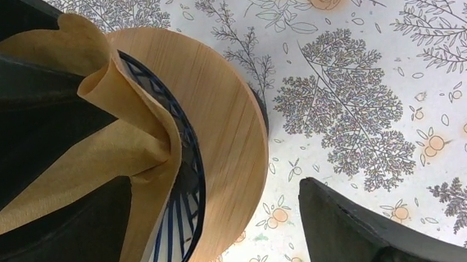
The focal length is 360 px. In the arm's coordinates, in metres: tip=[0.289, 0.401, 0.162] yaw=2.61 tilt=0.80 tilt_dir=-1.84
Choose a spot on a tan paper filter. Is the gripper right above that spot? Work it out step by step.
Tan paper filter: pixel (64, 50)
Where the gripper would land: (214, 184)
Offset right in the image ~ -0.034 m
Offset up in the image ~ 0.051 m
Image right, in the arm's axes = (cos(yaw), sin(yaw)) = (cos(2.61), sin(2.61)) = (-0.862, 0.507)
Image up, in the arm's axes = (-sin(yaw), cos(yaw)) = (-0.507, -0.862)
Move = offset right * image right + offset up * image up = -0.034 * (-0.862, 0.507) + 0.051 * (-0.507, -0.862) = (0.003, -0.061) m
New position = tip + move = (0.289, 0.401) + (0.003, -0.061) = (0.292, 0.340) m
Length of the move = sqrt(0.003**2 + (-0.061)**2) = 0.061 m
Lined up (within 0.02 m)? 0.061 >= 0.02, so no
